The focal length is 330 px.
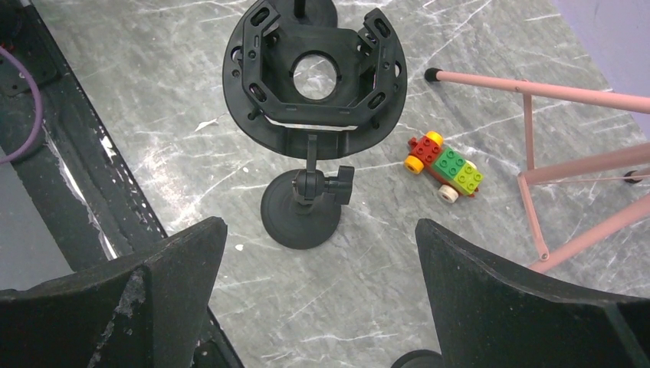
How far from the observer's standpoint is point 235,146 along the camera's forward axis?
46.9 centimetres

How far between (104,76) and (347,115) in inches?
17.71

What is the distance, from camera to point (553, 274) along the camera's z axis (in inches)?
19.29

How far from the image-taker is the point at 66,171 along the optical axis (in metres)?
0.438

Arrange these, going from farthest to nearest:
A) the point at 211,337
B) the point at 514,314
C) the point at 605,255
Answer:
1. the point at 605,255
2. the point at 211,337
3. the point at 514,314

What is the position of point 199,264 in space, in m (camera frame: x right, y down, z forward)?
(-0.049, 0.030, 0.123)

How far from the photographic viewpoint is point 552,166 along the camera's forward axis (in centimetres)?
41.0

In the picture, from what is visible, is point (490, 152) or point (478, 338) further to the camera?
point (490, 152)

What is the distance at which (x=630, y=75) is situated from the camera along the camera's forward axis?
0.510 meters

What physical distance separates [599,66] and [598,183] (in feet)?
0.640

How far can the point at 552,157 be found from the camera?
514 millimetres

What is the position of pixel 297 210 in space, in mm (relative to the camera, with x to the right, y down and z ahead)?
(-47, 38, 456)

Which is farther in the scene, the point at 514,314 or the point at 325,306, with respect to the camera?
the point at 325,306

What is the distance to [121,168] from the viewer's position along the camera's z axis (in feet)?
1.473

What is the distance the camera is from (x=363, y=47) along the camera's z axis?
0.220 meters

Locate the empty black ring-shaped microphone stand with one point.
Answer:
(314, 77)

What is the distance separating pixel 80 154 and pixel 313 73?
1.119 ft

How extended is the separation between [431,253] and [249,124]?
0.391 feet
